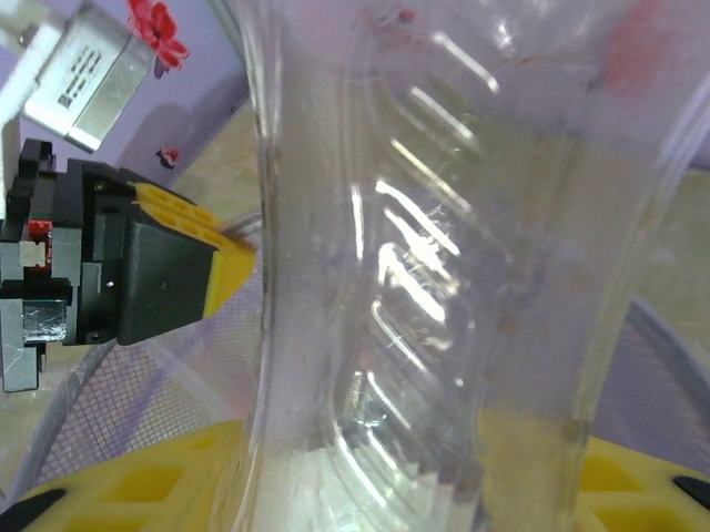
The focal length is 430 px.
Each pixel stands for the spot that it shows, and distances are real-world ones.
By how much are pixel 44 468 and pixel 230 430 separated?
0.511 ft

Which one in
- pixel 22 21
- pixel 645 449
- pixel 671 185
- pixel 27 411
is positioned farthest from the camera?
pixel 27 411

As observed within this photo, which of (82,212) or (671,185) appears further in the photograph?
(671,185)

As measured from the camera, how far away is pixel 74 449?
7.58 inches

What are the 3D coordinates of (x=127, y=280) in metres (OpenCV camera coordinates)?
(-0.093, 0.006, 0.172)

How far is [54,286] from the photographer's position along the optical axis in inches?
5.87

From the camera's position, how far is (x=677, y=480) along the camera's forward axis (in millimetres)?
63

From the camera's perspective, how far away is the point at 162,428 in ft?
0.772

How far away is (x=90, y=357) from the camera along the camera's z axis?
203 mm

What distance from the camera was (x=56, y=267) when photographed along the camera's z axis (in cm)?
14.7

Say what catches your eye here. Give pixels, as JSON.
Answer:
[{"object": "clear red-capped plastic bottle", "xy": [422, 277]}]

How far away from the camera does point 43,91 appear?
0.136m

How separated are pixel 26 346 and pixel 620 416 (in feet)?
1.370

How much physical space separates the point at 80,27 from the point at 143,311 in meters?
0.105

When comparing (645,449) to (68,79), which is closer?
(68,79)

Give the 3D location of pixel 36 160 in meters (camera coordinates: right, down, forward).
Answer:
(-0.134, -0.044, 0.178)

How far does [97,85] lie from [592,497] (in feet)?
0.571

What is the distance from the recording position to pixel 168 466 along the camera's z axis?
72 millimetres
